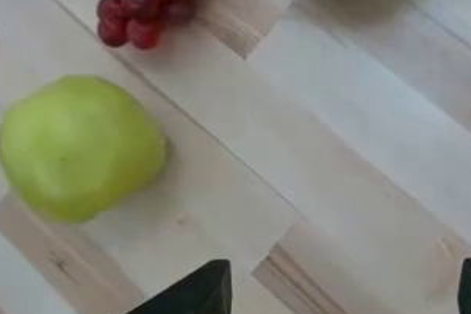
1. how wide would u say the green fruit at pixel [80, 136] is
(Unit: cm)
About 7.3 centimetres.
